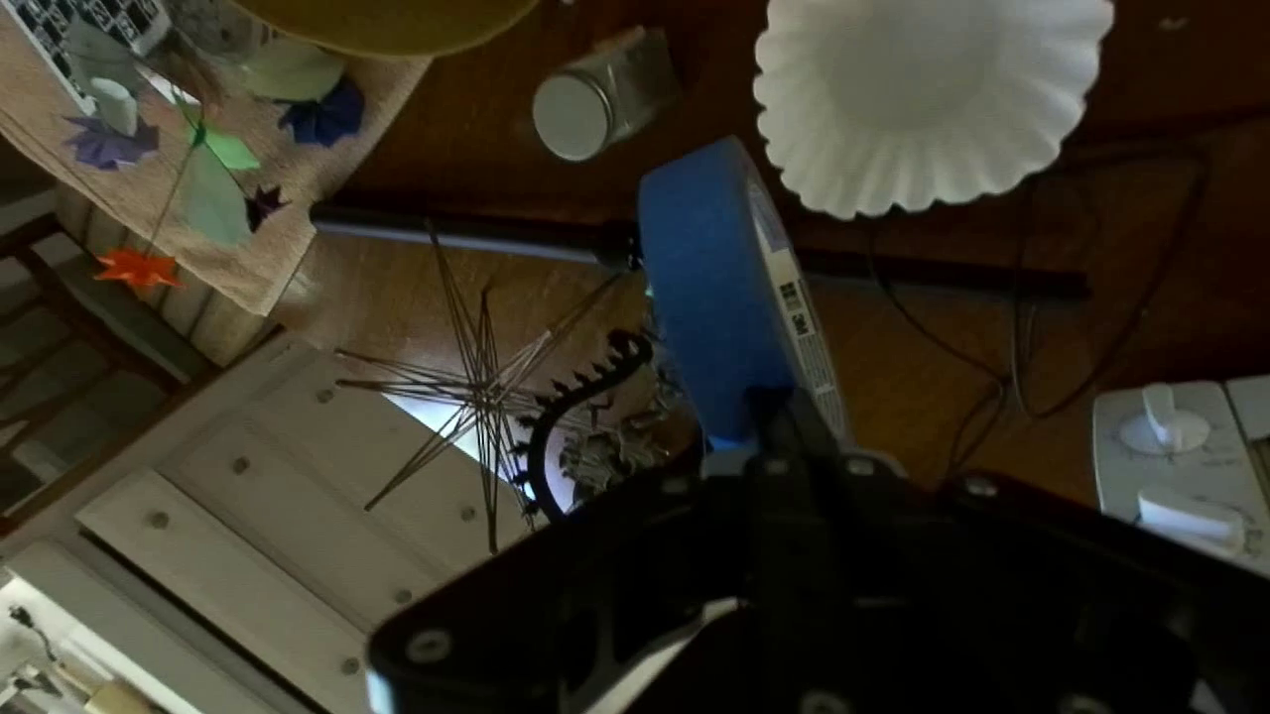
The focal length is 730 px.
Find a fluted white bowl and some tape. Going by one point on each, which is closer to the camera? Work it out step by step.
Fluted white bowl: at (922, 90), depth ≈ 39.4 cm
Tape: at (707, 288), depth ≈ 16.6 cm
Depths: 16.6 < 39.4
Closer: tape
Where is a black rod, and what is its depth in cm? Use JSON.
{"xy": [477, 233], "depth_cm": 53.3}
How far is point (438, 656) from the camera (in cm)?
8.3
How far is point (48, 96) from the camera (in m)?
0.665
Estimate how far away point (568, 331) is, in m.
0.588
